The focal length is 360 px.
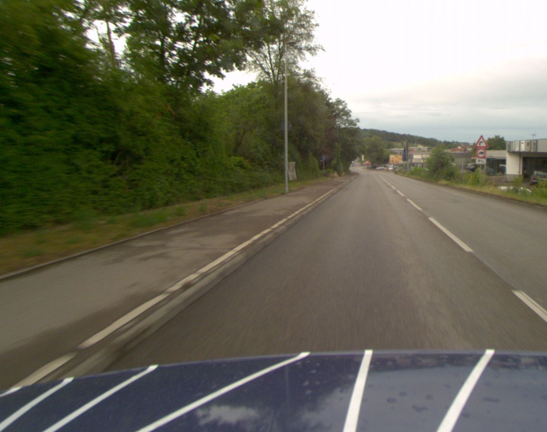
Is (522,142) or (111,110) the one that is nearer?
(111,110)

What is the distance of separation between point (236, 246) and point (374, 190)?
16981mm

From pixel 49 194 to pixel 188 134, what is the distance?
7.10m

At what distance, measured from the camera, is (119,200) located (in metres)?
10.8

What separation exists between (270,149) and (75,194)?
16.6 metres

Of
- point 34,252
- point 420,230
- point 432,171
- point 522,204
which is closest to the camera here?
point 34,252

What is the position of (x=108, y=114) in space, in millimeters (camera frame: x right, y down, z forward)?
(-3849, -2558, 9999)

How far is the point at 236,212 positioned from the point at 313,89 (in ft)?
50.6

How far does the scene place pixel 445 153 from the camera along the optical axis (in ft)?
97.5

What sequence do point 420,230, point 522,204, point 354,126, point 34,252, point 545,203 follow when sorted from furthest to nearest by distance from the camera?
point 354,126
point 522,204
point 545,203
point 420,230
point 34,252

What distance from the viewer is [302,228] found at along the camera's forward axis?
33.4 feet

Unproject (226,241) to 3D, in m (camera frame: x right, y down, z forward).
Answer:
(-0.85, 0.51, 8.27)

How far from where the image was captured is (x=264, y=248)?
7.62 meters

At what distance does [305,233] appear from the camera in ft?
30.8

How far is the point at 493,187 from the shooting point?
56.2ft

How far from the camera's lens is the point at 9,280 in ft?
19.4

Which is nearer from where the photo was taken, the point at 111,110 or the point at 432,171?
the point at 111,110

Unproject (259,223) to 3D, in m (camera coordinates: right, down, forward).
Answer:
(-0.24, 0.18, 10.52)

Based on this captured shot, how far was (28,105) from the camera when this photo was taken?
26.8 ft

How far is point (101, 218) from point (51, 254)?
3147mm

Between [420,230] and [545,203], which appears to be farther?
[545,203]

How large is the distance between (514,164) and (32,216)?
50996 millimetres

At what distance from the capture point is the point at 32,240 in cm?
846
